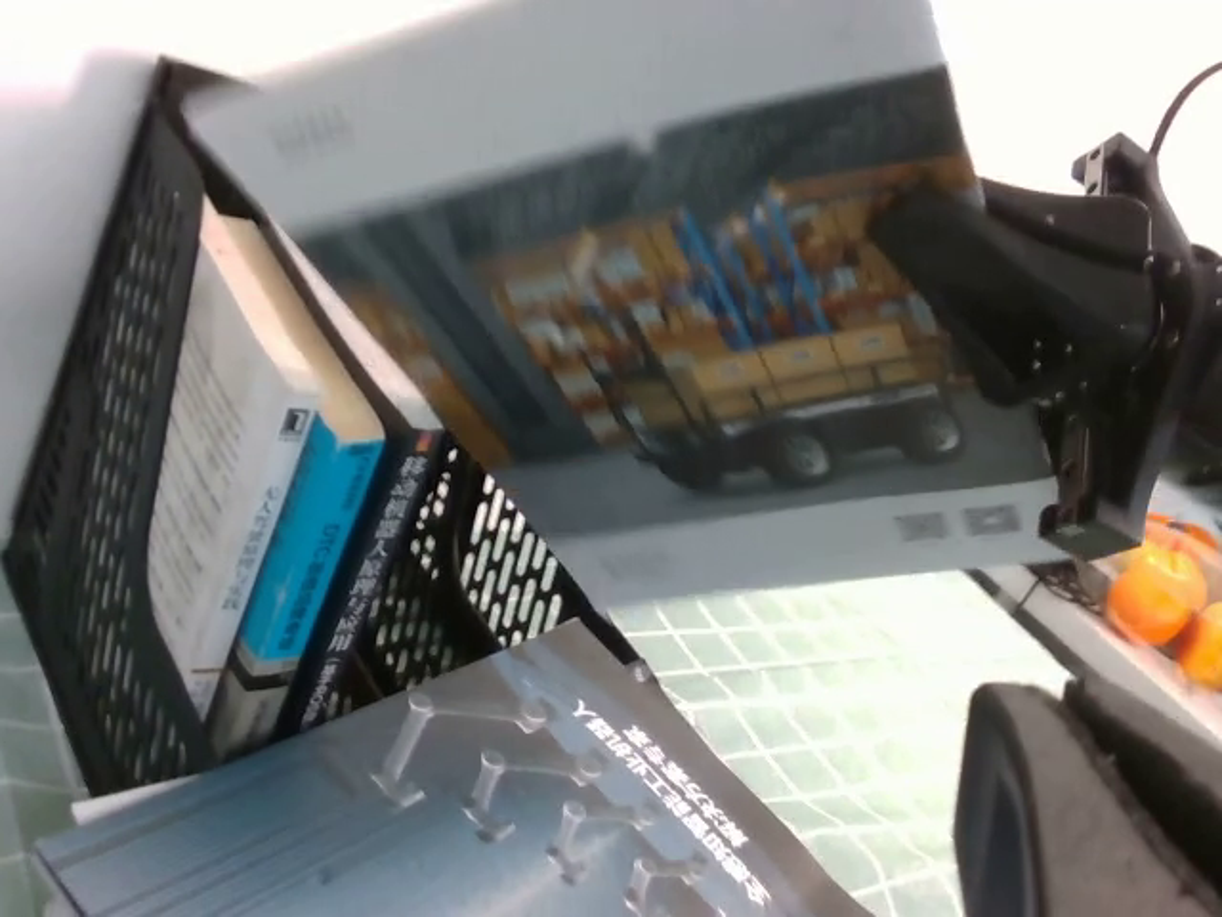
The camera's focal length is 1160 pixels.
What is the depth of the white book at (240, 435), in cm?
44.7
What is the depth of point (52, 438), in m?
0.601
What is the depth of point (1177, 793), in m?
0.092
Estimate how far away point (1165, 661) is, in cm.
106.9
